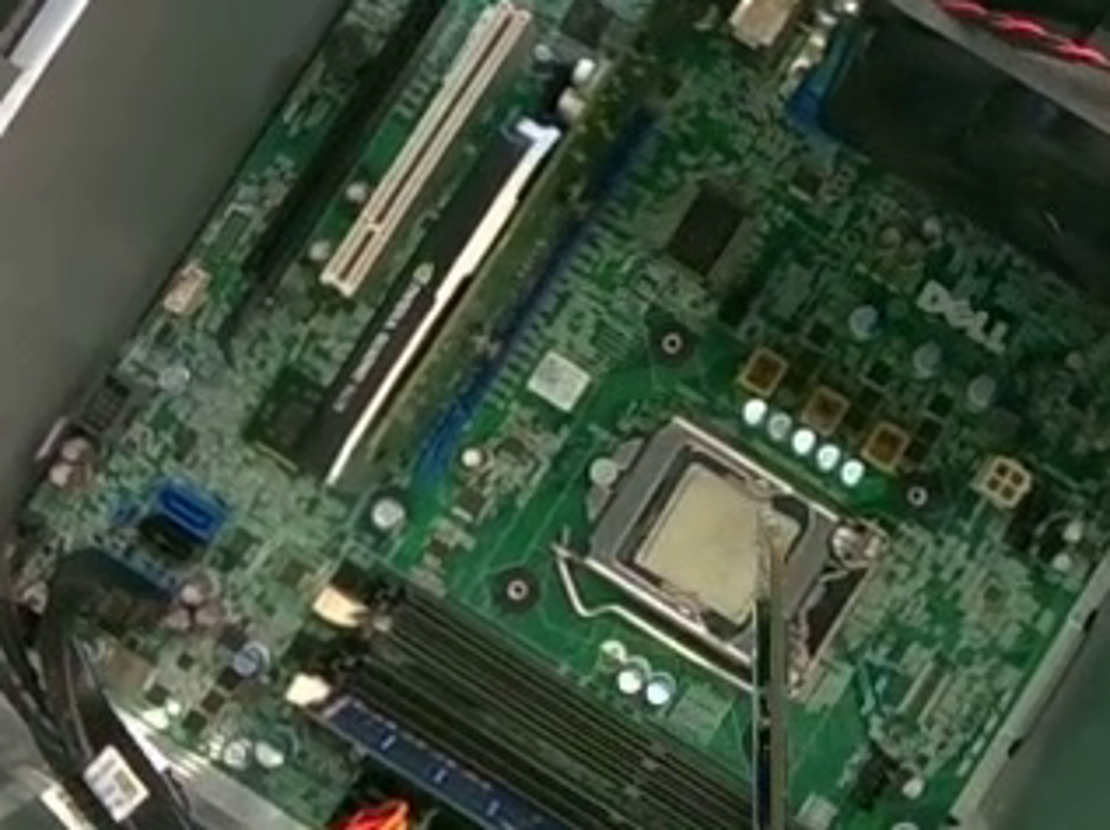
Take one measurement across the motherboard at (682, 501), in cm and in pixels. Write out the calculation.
Physical size: about 24.6 cm
Endpoints: (228, 195), (1014, 726)
Apparent size = sqrt((1014 - 228)^2 + (726 - 195)^2) = 949 px
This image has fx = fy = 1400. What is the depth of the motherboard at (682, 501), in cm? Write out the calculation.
Depth = focal length * physical size / apparent size = 1400 * 24.6 / 949 = 36.3 cm
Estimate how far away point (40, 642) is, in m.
0.30
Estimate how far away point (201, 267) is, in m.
0.36
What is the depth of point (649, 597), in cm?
35.3
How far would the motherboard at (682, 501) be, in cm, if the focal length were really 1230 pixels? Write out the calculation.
Depth = focal length * physical size / apparent size = 1230 * 24.6 / 949 = 31.9 cm
